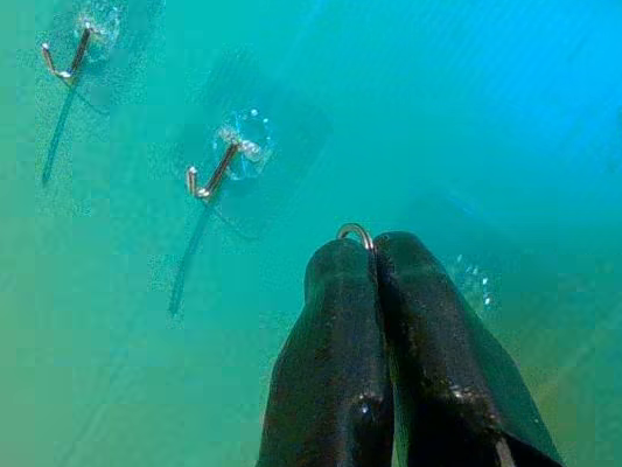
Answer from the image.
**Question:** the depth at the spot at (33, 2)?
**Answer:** about 20.8 centimetres

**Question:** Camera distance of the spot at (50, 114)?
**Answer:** about 20.8 centimetres

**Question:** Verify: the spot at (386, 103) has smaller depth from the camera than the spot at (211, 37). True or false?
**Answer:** true

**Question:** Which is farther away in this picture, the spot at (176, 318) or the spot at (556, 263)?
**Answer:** the spot at (176, 318)

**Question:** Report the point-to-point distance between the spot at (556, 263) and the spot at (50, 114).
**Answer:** about 20.6 centimetres

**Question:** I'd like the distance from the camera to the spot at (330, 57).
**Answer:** about 14.8 centimetres

